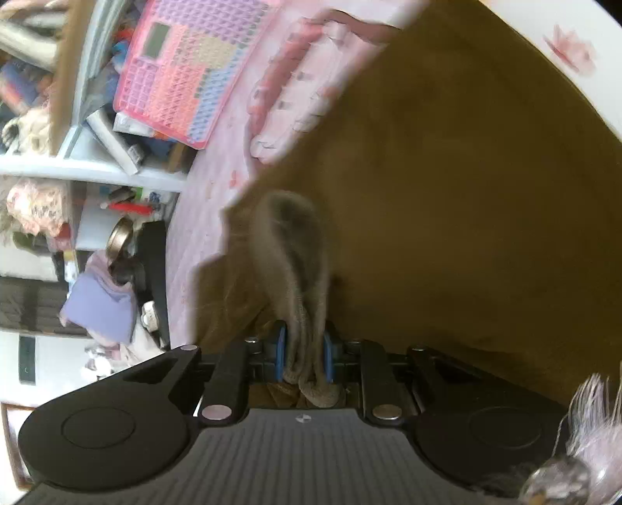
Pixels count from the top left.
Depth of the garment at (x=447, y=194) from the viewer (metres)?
0.11 metres.
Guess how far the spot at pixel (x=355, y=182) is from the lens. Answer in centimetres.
Estimated at 16 centimetres.
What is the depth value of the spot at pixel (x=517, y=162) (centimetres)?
Close to 9 centimetres.
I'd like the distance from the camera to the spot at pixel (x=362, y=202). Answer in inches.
Close to 6 inches.
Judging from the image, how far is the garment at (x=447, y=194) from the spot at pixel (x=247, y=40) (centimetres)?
Roughly 40 centimetres in a straight line.
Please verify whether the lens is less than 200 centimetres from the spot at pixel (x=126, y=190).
Yep.
